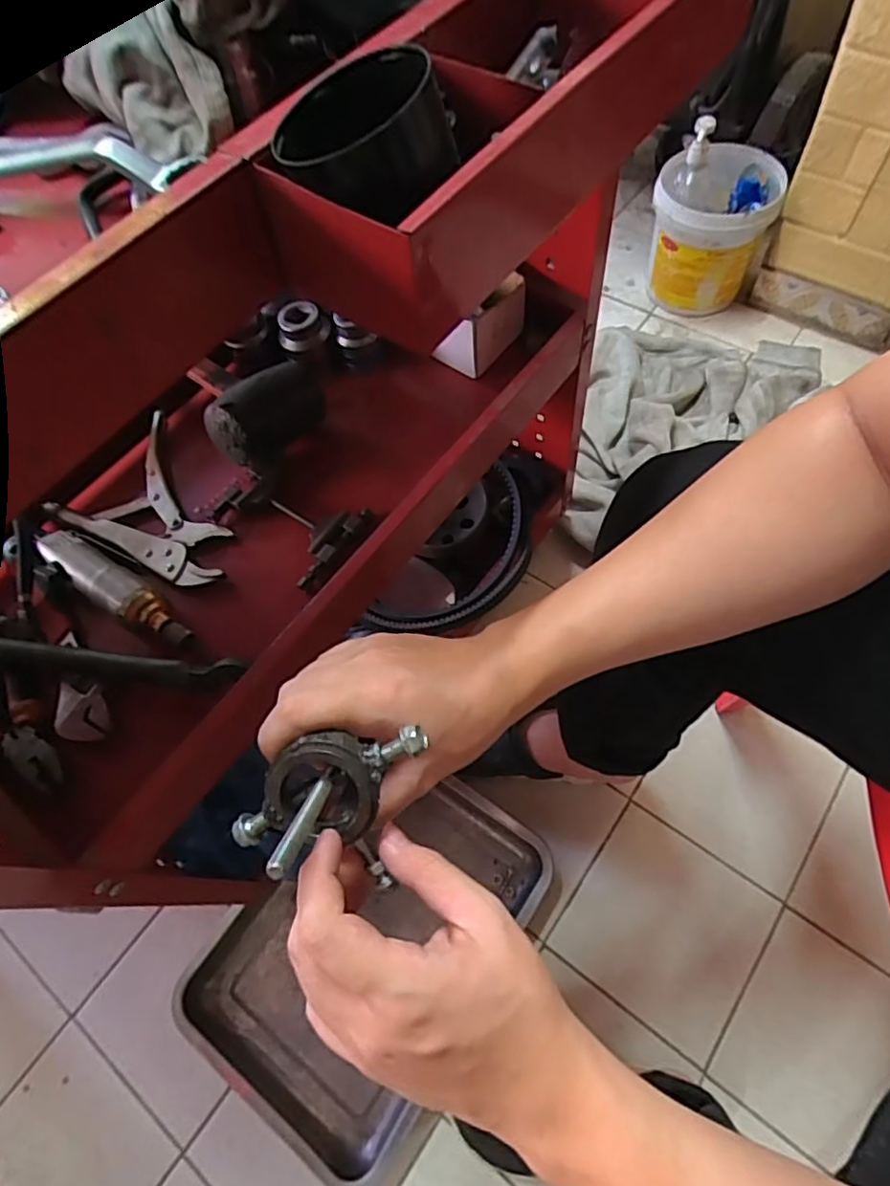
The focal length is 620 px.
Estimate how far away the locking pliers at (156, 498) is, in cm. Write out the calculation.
Opposite edges: (43, 507), (224, 577)
True span across the view ≈ 18.3 cm
Span in pixels = √((224 − 43)² + (577 − 507)²) = 194 px
Distance from the camera = focal length × true span / span in pixels = 620 × 18.3 / 194 = 58.5 cm
